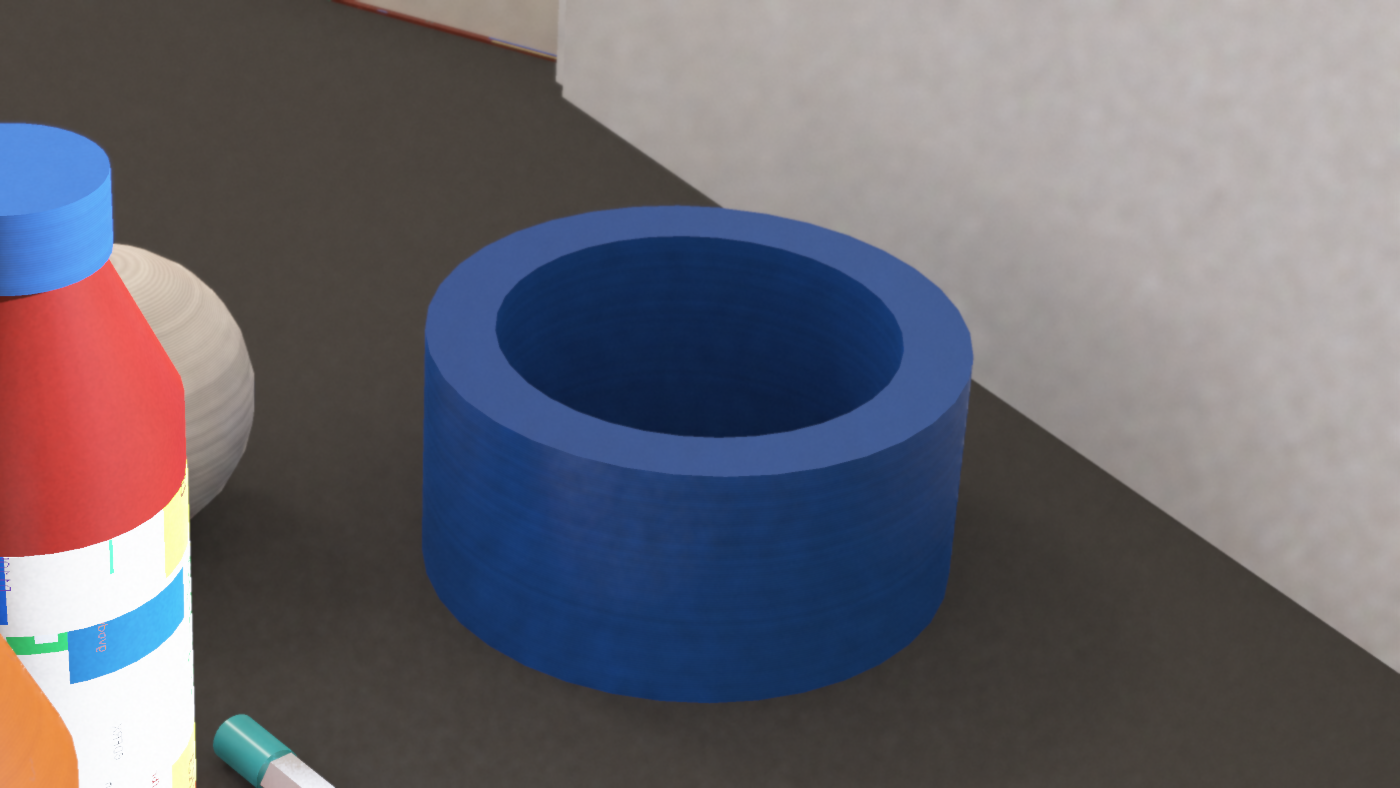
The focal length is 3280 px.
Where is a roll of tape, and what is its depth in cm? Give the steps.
Pixel: (685, 518)
Edge pixels: (423, 442), (960, 466)
Size in pixels = sqrt((960 - 423)^2 + (466 - 442)^2) = 538 px
Physical size: about 9.9 cm
Depth = focal length * physical size / size in pixels = 3280 * 9.9 / 538 = 60.4 cm
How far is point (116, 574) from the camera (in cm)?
49.2
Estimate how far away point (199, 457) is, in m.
0.60
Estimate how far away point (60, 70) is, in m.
0.80
